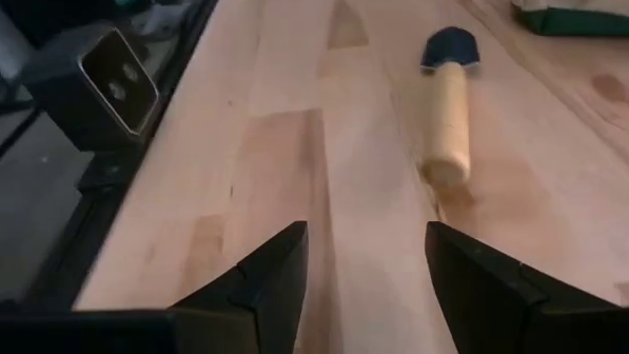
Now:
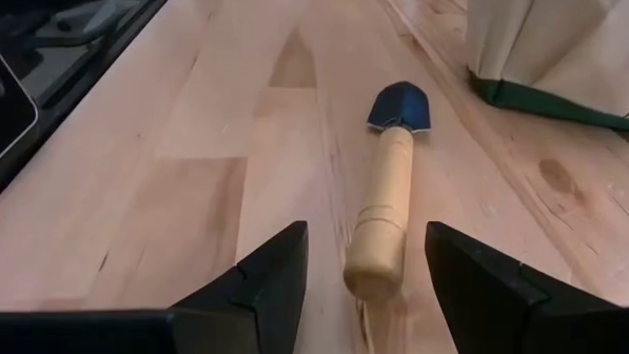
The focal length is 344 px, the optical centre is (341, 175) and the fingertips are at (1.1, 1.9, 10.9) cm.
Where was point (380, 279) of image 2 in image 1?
[450, 166]
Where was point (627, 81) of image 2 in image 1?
out of view
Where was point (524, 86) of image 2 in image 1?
[571, 10]
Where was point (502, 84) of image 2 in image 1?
[548, 13]
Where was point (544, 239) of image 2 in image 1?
[597, 141]
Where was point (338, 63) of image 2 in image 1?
[385, 20]
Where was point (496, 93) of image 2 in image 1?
[544, 23]
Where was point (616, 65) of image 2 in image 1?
out of view
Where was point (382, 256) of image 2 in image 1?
[452, 149]
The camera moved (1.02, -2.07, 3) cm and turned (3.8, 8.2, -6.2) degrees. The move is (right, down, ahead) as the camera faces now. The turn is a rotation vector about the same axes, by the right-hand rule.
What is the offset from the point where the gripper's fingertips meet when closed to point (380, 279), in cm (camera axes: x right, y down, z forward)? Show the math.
Match in image 1: (450, 166)
Lens distortion: small
With the camera's turn undone = (450, 166) rotated by (-3.8, -8.2, 6.2) degrees = (397, 198)
Shift in y = 198 - 279 = -81 px
Pixels from centre = 198 - 175 = 23 px
Depth = (focal length * move down - pixels from centre * move ahead) / shift = (344 * (-2.07) - 23 * 3) / (-81) = (-712.08 - 69) / (-81) = -781.08 / (-81) = 9.6 cm
Right of the camera = (x - centre x) * depth / focal length = (380 - 341) * 9.6 / 344 = 1.1 cm
Down from the camera = (y - centre y) * depth / focal length = (279 - 175) * 9.6 / 344 = 2.9 cm
Offset = (right, down, depth) - fingertips = (1.1, 2.9, 9.6) - (1.1, 1.9, 10.9) = (0.0, 1.0, -1.3) cm
Would closing now pinch that exact spot? yes
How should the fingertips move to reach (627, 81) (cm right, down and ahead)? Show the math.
Match in image 1: out of view, so can't triangulate
Estimated depth ≈ 18.7 cm
Right of the camera ≈ 15.8 cm
Down from the camera ≈ -5.2 cm
Offset = (right, down, depth) - fingertips = (15.8, -5.2, 18.7) - (1.1, 1.9, 10.9) = (14.7, -7.1, 7.8) cm
Would closing now pinch that exact spot? no
